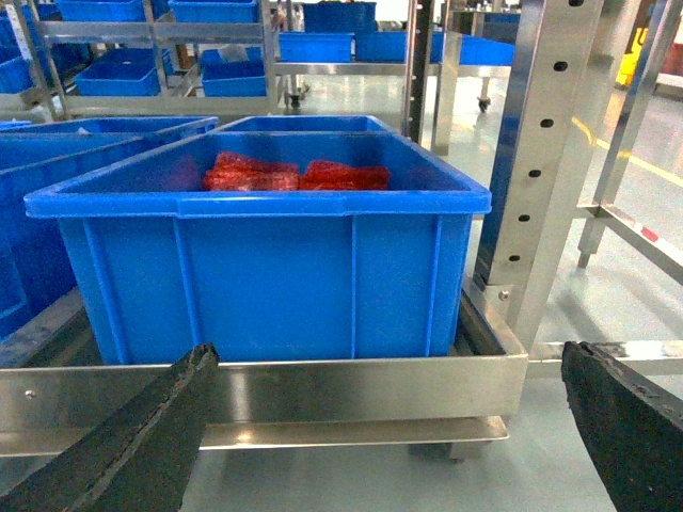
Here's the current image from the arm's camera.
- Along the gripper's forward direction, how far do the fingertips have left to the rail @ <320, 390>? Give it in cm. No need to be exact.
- Around 20 centimetres forward.
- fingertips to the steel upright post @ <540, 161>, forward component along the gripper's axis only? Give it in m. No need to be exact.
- 0.34 metres from the fingertips.
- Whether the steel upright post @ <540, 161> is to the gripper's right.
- yes
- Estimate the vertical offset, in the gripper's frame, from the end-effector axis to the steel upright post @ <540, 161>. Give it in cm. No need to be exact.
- The gripper should go 5 centimetres down.
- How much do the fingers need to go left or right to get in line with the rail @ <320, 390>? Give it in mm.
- About 38 millimetres to the left, I think.
